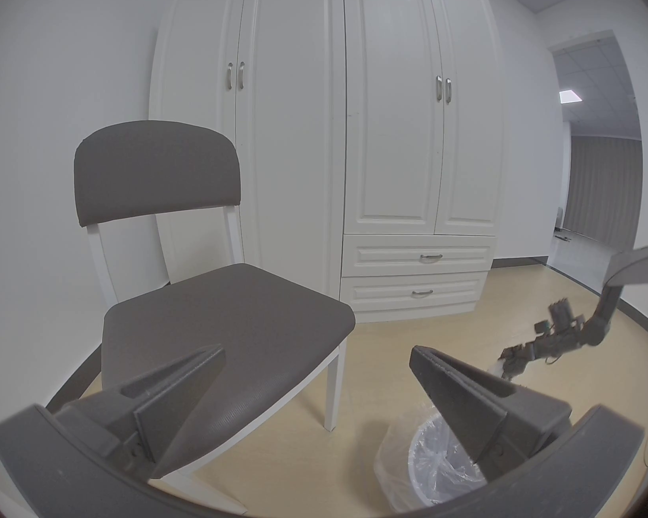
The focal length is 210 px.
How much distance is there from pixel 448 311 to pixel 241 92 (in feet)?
4.489

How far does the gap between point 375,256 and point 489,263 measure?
641mm

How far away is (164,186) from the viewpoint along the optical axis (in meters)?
0.342

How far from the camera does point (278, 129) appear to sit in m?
0.629

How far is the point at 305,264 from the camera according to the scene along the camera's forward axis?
830 mm

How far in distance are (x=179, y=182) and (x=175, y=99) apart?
0.536 m

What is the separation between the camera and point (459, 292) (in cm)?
94.1

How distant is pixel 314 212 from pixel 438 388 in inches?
28.57

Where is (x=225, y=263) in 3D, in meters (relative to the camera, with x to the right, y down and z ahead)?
(-0.408, 0.022, 0.799)

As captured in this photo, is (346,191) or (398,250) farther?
(398,250)

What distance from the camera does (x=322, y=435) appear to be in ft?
1.574

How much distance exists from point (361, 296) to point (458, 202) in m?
0.591

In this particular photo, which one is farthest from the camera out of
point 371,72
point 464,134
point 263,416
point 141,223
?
point 141,223

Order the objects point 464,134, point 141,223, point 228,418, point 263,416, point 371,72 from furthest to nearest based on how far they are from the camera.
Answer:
point 141,223 > point 464,134 > point 371,72 > point 263,416 > point 228,418

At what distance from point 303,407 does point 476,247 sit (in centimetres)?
98.0

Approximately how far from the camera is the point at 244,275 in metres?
0.455

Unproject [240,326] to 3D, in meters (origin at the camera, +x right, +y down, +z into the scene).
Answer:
(-0.127, 0.105, 0.294)

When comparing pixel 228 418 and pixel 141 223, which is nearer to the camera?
pixel 228 418

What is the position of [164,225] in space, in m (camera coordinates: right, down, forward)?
(-0.672, -0.137, 0.713)

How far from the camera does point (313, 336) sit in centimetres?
28.5

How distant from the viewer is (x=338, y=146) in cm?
66.8

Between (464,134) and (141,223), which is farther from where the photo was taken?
(141,223)

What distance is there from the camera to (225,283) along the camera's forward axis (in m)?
0.415
